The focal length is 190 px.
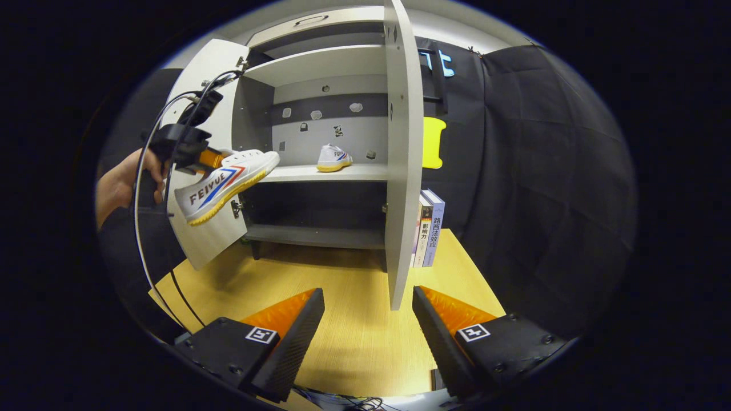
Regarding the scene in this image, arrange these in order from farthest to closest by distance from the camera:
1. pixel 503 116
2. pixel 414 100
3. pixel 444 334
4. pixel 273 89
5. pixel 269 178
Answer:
pixel 503 116 → pixel 273 89 → pixel 269 178 → pixel 414 100 → pixel 444 334

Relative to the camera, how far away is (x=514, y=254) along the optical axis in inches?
26.36

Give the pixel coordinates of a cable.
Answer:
(136,228)

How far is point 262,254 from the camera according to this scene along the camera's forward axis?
1.936ft

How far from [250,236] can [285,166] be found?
13.43 inches

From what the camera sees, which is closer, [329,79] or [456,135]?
[329,79]

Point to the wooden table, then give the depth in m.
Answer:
[342,285], 0.479 m

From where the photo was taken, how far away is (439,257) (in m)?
0.607

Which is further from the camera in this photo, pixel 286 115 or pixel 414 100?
pixel 286 115

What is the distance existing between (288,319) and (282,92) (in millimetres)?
871

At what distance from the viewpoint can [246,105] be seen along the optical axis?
1.373 feet

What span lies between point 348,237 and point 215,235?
39.3cm

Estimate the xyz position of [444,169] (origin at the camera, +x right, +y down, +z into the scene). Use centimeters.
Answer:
(41.7, -24.9, 88.6)

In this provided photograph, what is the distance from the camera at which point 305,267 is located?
21.60 inches

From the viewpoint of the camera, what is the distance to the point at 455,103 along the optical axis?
2.425 ft

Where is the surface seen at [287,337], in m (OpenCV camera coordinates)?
(-0.042, 0.076, 0.066)

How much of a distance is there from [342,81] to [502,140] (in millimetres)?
852

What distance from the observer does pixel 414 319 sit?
35.4cm

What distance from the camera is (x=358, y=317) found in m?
0.369
